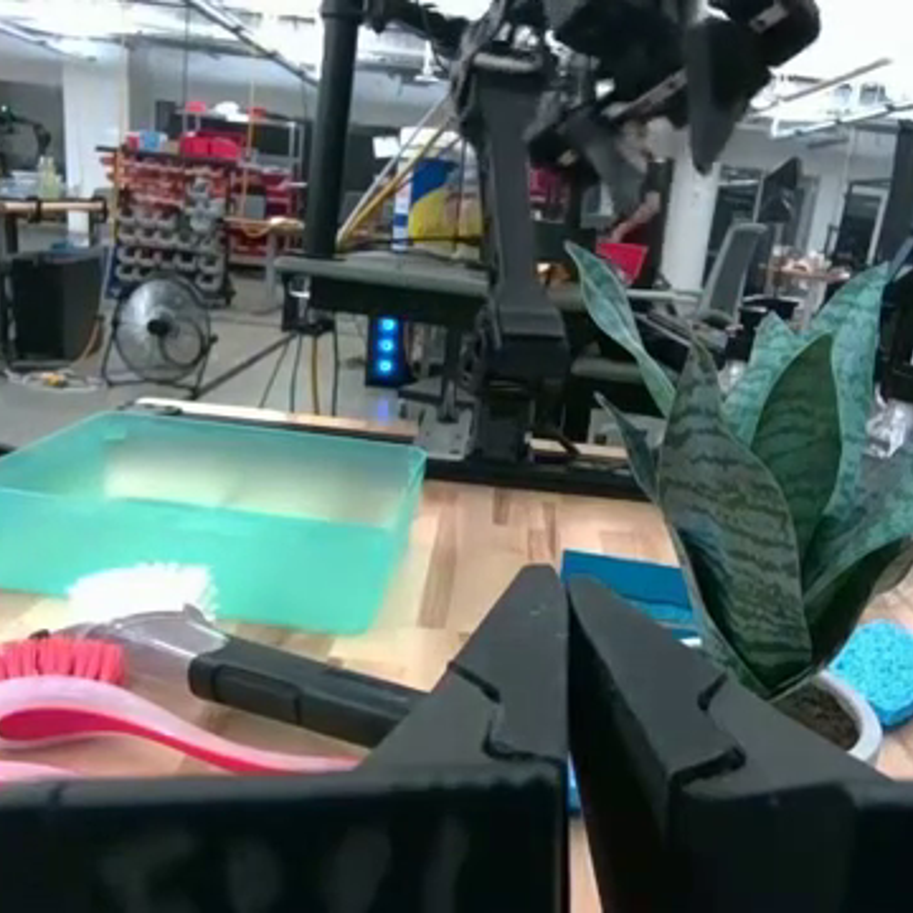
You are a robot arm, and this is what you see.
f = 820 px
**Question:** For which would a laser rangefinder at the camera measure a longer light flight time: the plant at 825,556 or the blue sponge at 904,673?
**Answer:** The blue sponge

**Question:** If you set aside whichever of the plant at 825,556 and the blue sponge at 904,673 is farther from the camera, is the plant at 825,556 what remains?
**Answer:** Yes

